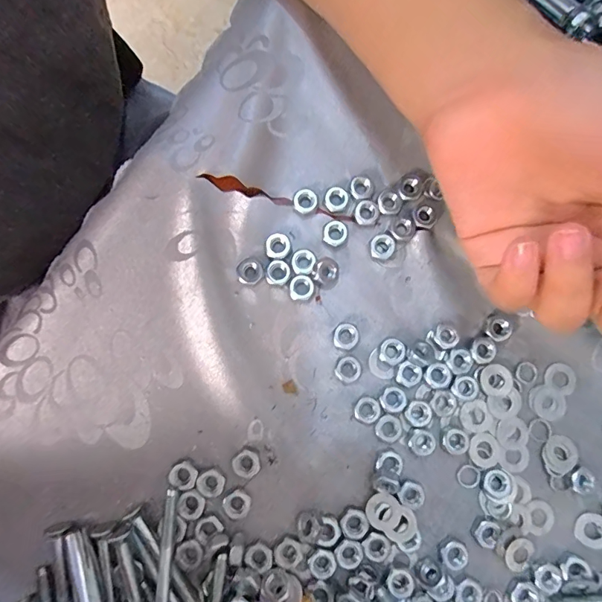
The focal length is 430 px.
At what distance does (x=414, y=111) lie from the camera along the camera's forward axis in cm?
17.4

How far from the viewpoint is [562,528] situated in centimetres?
21.2

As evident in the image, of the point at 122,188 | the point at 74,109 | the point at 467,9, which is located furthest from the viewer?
the point at 74,109

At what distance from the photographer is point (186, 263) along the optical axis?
22.2cm

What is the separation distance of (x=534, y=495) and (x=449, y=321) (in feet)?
0.314

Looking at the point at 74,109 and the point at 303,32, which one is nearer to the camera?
the point at 303,32

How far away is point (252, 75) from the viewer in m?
0.235

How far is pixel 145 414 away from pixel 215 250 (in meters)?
0.090

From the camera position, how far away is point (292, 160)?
230mm

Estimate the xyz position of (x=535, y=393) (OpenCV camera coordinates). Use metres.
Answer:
(0.120, 0.047, 0.219)

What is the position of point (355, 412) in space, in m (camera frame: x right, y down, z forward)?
(0.027, 0.056, 0.214)

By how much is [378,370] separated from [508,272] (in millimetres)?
89

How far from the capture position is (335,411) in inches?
8.53

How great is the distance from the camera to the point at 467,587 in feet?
0.670

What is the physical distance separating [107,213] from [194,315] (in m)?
0.074

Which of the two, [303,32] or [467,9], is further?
[303,32]

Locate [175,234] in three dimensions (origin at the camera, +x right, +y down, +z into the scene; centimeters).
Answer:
(-6.6, -3.5, 22.5)

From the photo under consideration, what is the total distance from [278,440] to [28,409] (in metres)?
0.125

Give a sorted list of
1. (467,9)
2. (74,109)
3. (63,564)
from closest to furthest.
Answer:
(467,9) → (63,564) → (74,109)

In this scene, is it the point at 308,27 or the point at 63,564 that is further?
the point at 308,27

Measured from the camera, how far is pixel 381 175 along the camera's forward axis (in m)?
0.232

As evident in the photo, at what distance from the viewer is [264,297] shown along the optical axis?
222 millimetres
